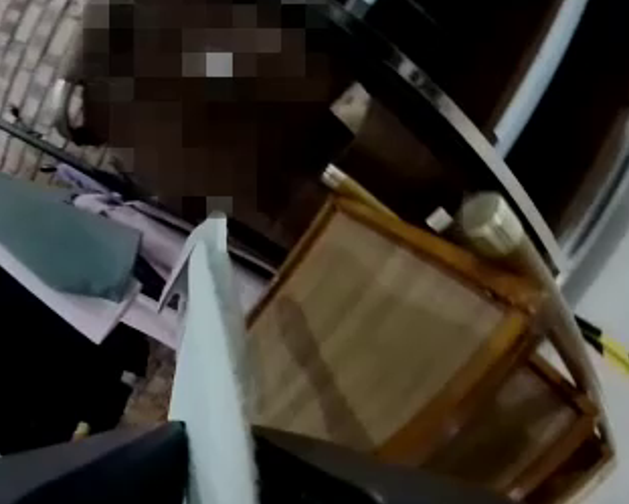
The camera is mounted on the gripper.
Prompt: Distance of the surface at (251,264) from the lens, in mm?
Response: Depth: 569 millimeters.

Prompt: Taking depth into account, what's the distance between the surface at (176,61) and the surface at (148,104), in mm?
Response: 68 millimeters or so.

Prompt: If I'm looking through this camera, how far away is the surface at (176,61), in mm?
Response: 332 millimeters or so.

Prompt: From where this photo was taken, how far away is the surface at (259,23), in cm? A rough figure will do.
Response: The surface at (259,23) sits about 32 centimeters away.

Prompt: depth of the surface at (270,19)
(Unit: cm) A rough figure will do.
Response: It's 33 centimeters away.

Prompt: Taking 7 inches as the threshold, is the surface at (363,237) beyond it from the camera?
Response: Yes

